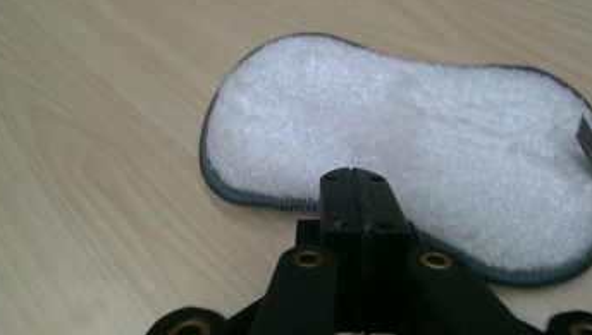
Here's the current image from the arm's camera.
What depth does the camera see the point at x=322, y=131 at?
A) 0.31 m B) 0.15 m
B

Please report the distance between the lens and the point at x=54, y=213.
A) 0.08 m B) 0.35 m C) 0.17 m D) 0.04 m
C

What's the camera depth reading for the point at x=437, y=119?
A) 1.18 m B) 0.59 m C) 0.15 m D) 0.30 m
C

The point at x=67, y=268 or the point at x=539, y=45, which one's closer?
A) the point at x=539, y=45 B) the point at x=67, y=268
B

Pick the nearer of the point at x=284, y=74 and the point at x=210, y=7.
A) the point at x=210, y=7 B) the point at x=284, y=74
B

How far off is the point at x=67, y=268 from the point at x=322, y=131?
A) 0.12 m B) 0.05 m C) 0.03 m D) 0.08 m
A

